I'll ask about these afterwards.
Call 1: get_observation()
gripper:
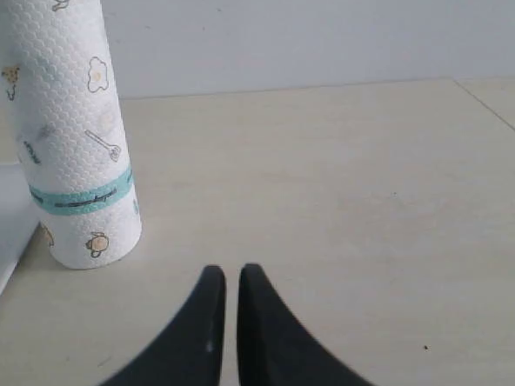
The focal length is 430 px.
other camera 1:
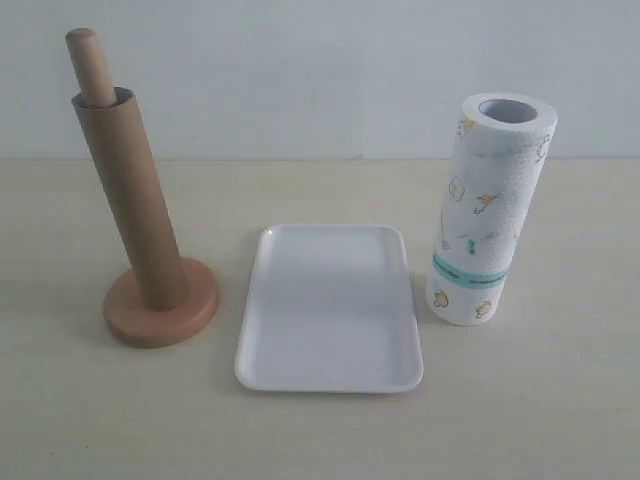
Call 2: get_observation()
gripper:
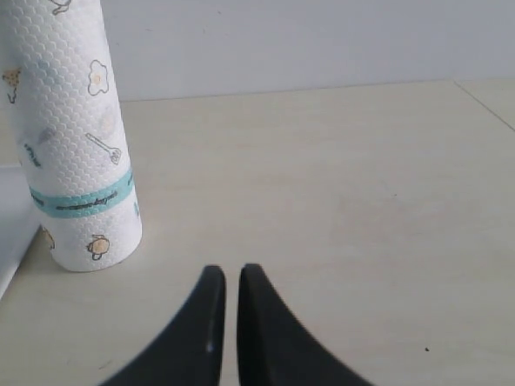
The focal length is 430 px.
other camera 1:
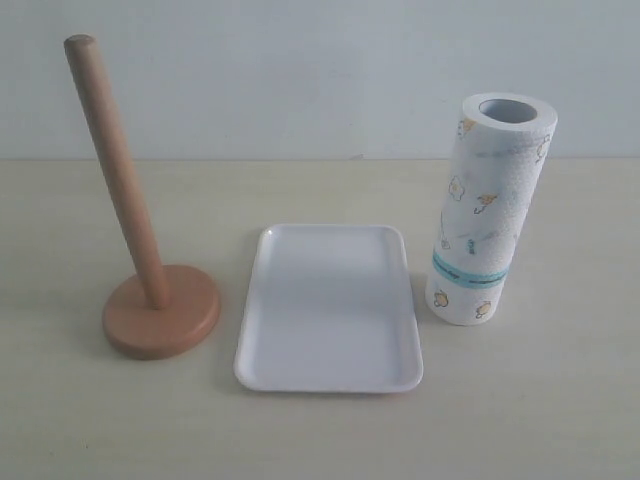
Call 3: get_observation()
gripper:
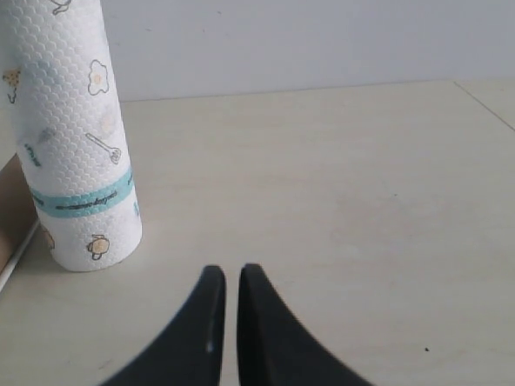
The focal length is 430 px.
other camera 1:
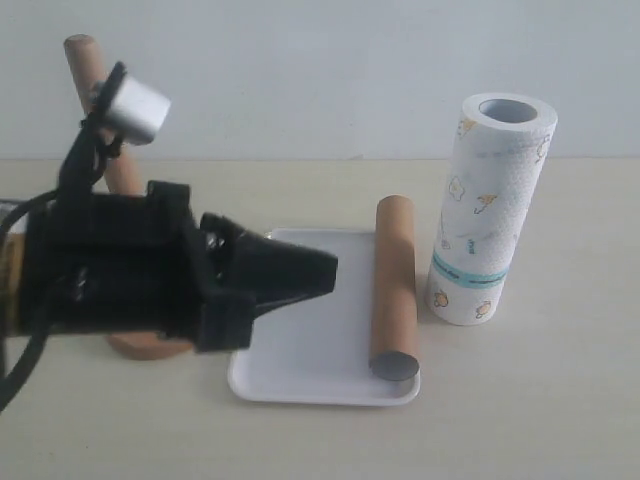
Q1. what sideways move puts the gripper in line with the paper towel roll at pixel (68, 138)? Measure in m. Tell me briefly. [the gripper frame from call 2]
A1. 0.116 m to the left, more or less.

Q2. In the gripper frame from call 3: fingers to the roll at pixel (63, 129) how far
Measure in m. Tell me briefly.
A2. The fingertips are 0.227 m from the roll at pixel (63, 129).

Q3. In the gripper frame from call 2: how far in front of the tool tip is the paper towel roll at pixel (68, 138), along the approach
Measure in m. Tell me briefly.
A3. Around 0.197 m to go.

